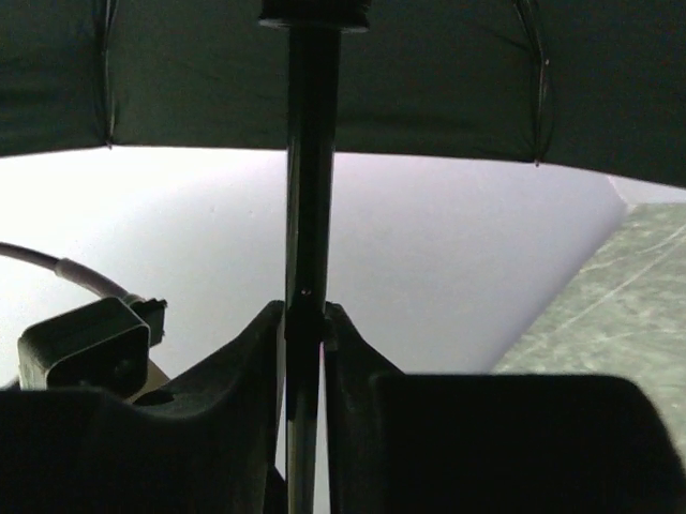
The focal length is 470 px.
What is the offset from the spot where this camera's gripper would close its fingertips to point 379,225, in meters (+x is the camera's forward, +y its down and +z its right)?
(0.528, -0.064, 0.065)

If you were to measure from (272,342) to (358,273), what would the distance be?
55.7cm

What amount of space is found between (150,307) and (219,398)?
5.63 inches

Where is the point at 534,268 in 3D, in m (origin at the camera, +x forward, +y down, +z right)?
(0.728, 0.017, 0.293)

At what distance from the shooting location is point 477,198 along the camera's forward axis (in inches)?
27.63

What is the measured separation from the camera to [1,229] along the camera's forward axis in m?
0.59

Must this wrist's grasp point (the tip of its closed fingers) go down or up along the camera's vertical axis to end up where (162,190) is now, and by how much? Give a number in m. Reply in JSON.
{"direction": "up", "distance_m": 0.109}

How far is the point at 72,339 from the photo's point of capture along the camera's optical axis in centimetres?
17.1

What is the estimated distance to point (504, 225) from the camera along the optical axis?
713 millimetres

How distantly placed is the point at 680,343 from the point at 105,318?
0.55 metres

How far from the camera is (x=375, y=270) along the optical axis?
0.68 meters

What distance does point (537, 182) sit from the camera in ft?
2.36

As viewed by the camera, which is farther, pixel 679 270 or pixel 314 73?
pixel 679 270

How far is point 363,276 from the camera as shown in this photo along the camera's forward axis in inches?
26.66

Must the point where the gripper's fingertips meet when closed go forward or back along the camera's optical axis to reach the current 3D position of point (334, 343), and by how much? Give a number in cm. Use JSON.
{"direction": "back", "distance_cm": 4.4}

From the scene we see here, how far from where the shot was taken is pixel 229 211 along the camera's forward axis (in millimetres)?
636

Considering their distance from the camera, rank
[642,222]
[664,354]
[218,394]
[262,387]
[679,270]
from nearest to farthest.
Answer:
1. [218,394]
2. [262,387]
3. [664,354]
4. [679,270]
5. [642,222]

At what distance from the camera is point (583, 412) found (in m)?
0.03

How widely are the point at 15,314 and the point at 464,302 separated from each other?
620 millimetres

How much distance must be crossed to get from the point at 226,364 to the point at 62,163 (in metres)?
0.63

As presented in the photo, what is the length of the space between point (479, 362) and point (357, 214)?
295 mm

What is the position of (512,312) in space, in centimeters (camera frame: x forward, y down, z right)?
(72.5, 8.5, 26.0)

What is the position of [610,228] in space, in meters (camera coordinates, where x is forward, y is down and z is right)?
(0.751, -0.045, 0.423)

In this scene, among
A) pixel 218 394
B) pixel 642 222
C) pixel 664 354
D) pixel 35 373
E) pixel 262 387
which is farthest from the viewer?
pixel 642 222

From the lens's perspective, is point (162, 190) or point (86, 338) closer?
point (86, 338)

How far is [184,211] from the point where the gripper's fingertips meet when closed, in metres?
0.52
